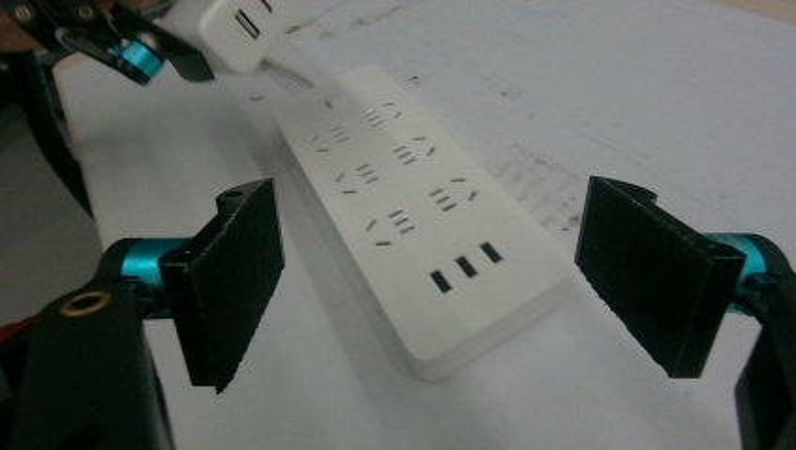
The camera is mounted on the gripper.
Q1. Imagine looking back at the camera from the far side of the scene. Would the white power strip located at (460, 261) be on your left or right compared to the charger located at (233, 29)?
A1. Left.

Q2. If the image were wrongly displayed as its mirror image, which way would one look from the white power strip located at (460, 261) to find the charger located at (233, 29), right or left?
A2. Right.

